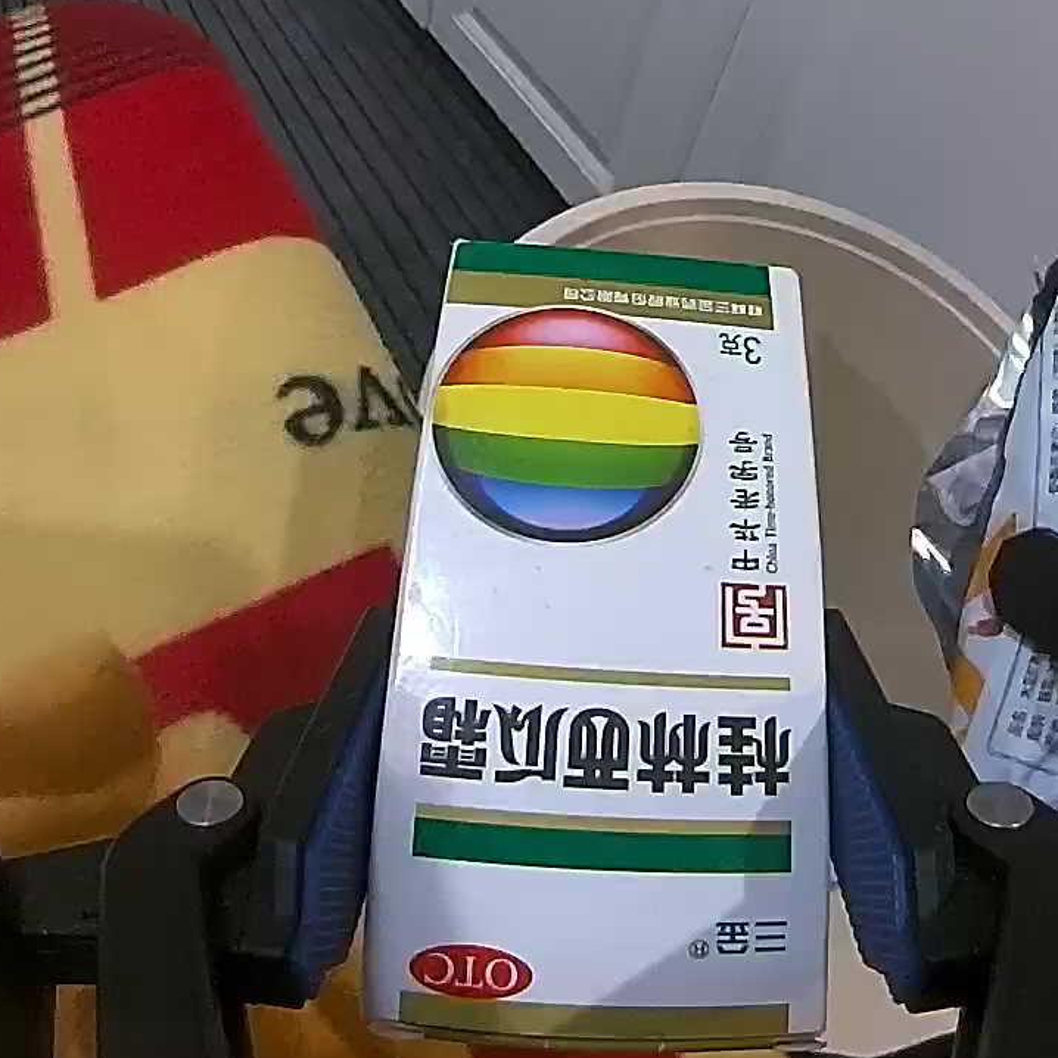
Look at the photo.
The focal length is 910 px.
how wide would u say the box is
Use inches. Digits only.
1.9
